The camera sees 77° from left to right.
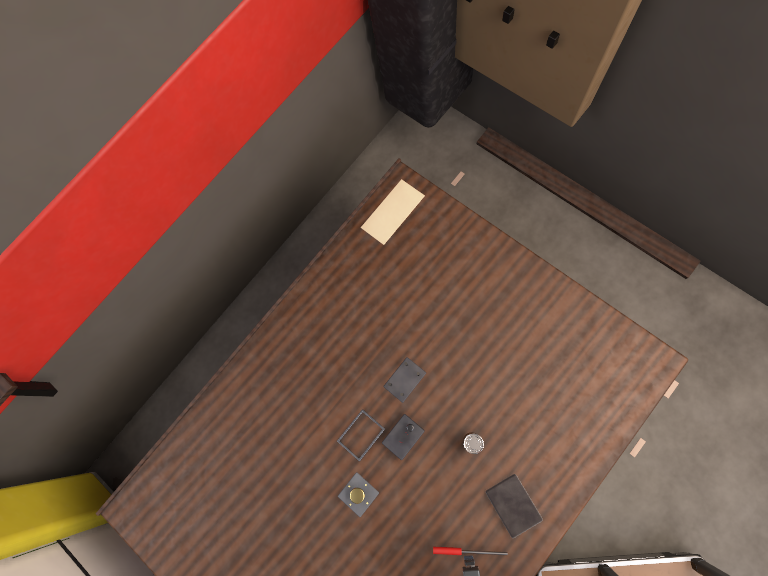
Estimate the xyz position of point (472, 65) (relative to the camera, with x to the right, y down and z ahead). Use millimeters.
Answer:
(415, -1044, 2267)

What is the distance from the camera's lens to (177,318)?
2.525 metres

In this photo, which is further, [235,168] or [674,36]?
[235,168]

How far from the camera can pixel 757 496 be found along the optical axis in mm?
2343

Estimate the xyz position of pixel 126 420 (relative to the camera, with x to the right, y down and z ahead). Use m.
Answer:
(-1.469, 0.756, 2.758)

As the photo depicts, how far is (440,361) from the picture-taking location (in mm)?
1900

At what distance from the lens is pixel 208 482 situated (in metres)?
1.889

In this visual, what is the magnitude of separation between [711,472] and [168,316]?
2.818 meters

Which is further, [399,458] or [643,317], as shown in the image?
[643,317]

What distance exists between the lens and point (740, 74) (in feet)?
5.333

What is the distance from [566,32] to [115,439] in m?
3.016

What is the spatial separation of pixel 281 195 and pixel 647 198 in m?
1.907

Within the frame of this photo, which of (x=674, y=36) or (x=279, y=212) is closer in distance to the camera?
(x=674, y=36)

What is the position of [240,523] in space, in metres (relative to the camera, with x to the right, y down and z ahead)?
(-0.546, 0.896, 1.839)

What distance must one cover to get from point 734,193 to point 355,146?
75.89 inches

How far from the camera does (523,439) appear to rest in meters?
1.797

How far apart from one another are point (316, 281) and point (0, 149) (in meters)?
1.105

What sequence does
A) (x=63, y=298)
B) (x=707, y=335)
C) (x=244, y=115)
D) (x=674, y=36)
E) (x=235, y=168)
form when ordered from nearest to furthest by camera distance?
(x=674, y=36), (x=63, y=298), (x=244, y=115), (x=235, y=168), (x=707, y=335)

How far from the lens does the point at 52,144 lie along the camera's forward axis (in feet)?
4.651

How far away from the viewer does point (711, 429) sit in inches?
95.89

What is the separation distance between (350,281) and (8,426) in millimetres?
1544

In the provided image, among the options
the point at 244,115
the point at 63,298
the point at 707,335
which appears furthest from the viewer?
the point at 707,335

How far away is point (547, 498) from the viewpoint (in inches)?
68.51
